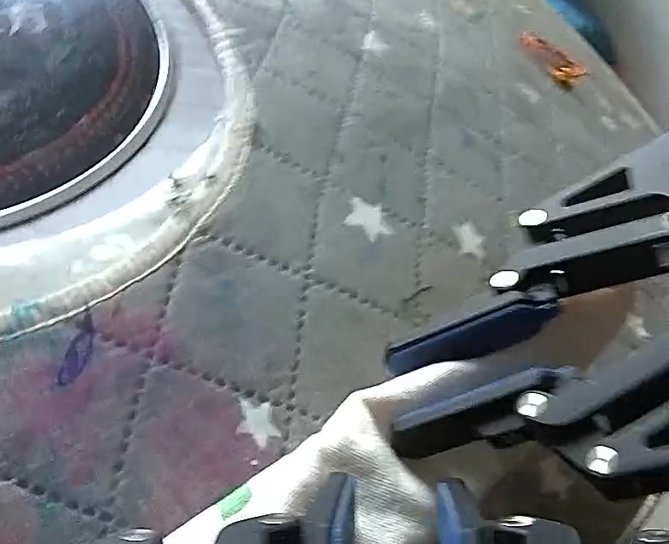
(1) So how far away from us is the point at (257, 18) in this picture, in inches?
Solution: Approximately 13.8 in
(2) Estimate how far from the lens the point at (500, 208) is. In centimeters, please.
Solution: Approximately 34.9 cm
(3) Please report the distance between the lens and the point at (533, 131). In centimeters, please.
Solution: Approximately 42.9 cm
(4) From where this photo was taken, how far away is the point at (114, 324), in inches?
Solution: Approximately 8.1 in
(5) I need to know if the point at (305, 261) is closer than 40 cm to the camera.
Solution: Yes
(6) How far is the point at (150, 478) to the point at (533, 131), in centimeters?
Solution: Approximately 35.5 cm
